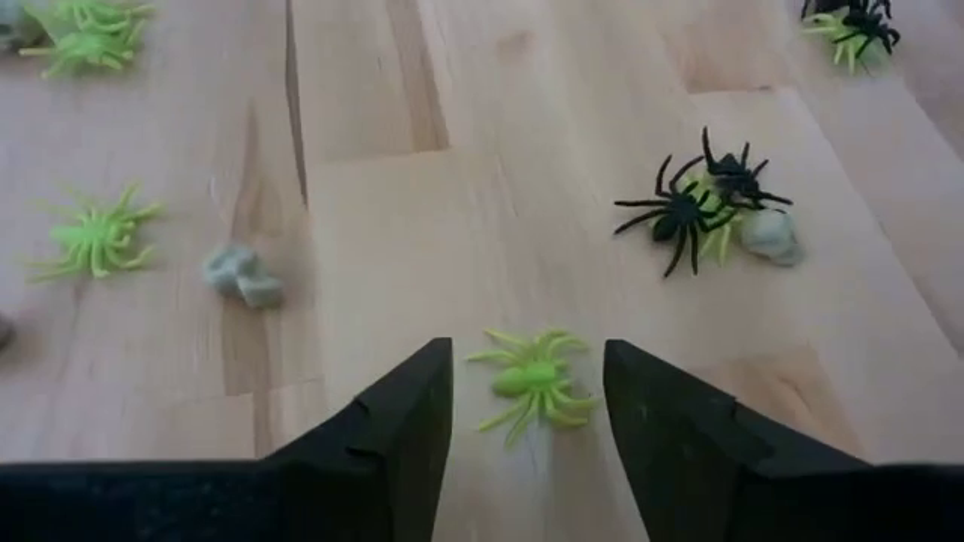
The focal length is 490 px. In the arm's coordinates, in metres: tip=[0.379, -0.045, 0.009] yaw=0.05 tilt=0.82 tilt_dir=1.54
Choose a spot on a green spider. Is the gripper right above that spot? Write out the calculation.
Green spider: at (92, 240)
Spot straight below the gripper: (521, 377)
Gap right in the image: about -0.111 m
Gap up in the image: about 0.031 m
Image right, in the arm's axes = (cos(yaw), sin(yaw)) = (cos(0.05), sin(0.05)) = (0.999, 0.050)
Image up, in the arm's axes = (-sin(yaw), cos(yaw)) = (-0.050, 0.999)
Move = gap right * image right + gap up * image up = -0.111 * (0.999, 0.050) + 0.031 * (-0.050, 0.999) = (-0.112, 0.025) m
Goal = tip + move = (0.379, -0.045) + (-0.112, 0.025) = (0.267, -0.020) m
Distance to move = sqrt((-0.112)^2 + 0.025^2) = 0.115 m
Lined up (within 0.02 m)? 0.115 >= 0.02, so no
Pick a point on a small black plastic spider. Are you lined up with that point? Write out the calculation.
Small black plastic spider: at (871, 27)
Spot straight below the gripper: (521, 377)
Gap right in the image: about 0.135 m
Gap up in the image: about 0.134 m
Image right, in the arm's axes = (cos(yaw), sin(yaw)) = (cos(0.05), sin(0.05)) = (0.999, 0.050)
Image up, in the arm's axes = (-sin(yaw), cos(yaw)) = (-0.050, 0.999)
Move = gap right * image right + gap up * image up = 0.135 * (0.999, 0.050) + 0.134 * (-0.050, 0.999) = (0.128, 0.141) m
Goal = tip + move = (0.379, -0.045) + (0.128, 0.141) = (0.507, 0.096) m
Distance to move = sqrt(0.128^2 + 0.141^2) = 0.190 m
Lined up (within 0.02 m)? 0.190 >= 0.02, so no
